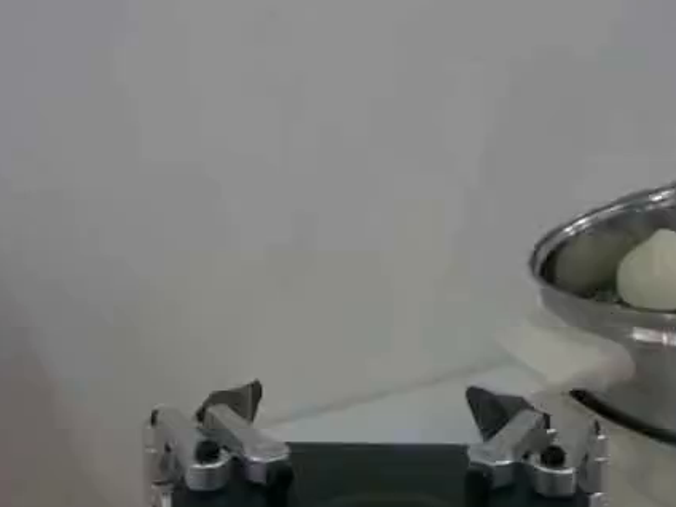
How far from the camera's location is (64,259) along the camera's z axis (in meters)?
0.659

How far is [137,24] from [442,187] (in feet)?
1.277

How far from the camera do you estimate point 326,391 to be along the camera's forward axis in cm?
70.7

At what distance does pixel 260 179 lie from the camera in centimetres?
62.9

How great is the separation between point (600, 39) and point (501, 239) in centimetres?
24.4

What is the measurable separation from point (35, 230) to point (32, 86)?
17.0cm

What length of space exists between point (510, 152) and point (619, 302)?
24.6 cm

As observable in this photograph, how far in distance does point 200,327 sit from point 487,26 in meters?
0.497

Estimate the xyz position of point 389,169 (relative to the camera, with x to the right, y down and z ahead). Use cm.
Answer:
(6.1, -9.8, 62.2)

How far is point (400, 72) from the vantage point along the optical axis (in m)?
0.592

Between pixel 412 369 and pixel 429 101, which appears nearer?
pixel 429 101

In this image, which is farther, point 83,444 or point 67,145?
point 83,444

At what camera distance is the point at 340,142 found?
0.615 metres

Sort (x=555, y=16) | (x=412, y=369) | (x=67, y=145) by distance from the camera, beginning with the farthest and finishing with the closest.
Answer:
1. (x=412, y=369)
2. (x=67, y=145)
3. (x=555, y=16)

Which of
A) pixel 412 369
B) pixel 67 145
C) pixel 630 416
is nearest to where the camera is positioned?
pixel 630 416

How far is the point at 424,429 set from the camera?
603 millimetres

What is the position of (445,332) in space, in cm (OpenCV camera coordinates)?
(13.9, 10.2, 67.8)

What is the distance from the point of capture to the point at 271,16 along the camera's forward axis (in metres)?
0.579

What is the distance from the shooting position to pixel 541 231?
0.638 meters

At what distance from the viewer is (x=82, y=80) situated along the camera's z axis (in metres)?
0.601

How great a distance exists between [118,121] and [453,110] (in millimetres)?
387

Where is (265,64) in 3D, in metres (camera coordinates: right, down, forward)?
(-0.081, -0.212, 0.593)
